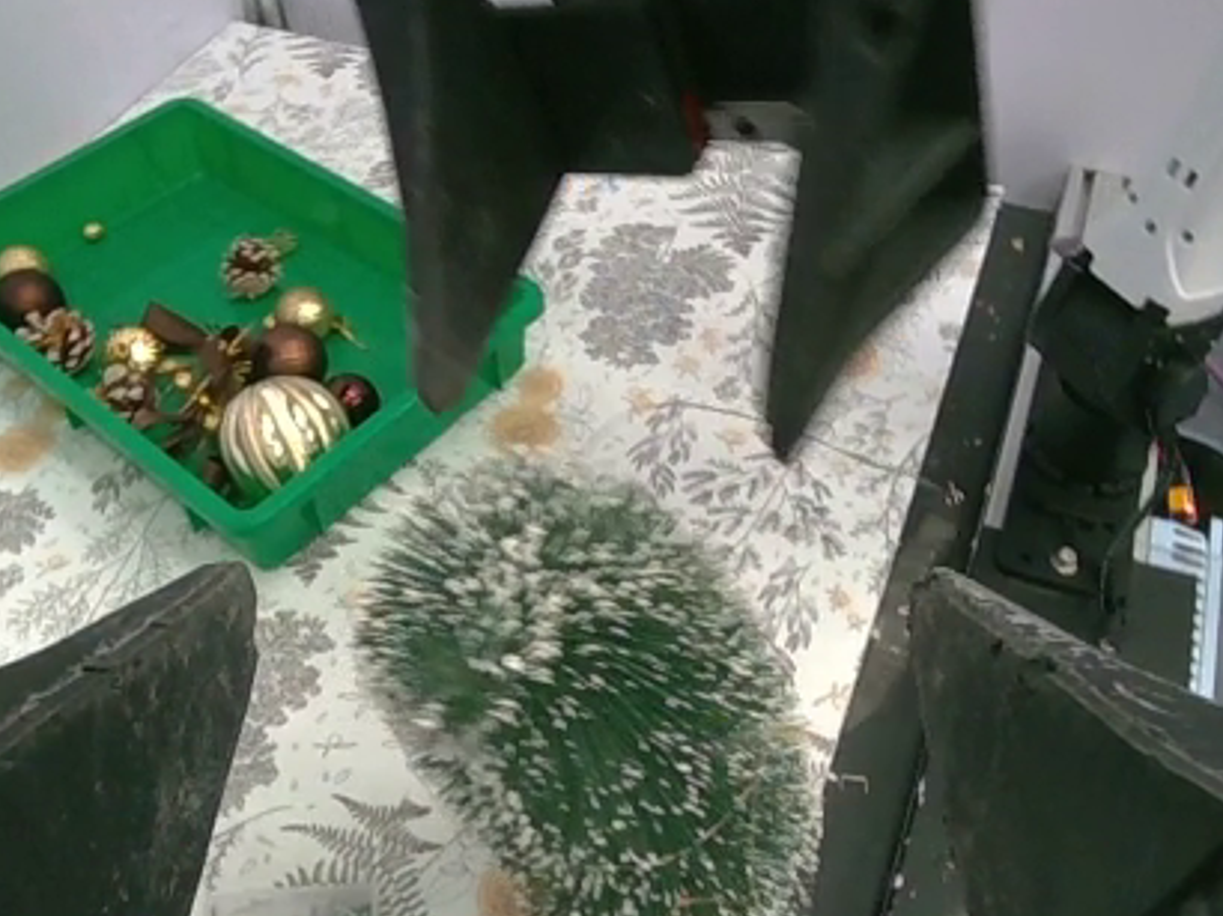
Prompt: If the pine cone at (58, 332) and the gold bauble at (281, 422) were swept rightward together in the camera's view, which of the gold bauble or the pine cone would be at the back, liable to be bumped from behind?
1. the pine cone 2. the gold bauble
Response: 1

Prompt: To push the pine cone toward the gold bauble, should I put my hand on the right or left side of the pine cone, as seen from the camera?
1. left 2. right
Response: 1

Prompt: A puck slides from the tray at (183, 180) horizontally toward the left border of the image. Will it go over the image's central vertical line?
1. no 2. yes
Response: 1

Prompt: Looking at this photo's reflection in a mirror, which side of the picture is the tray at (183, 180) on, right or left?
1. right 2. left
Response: 1

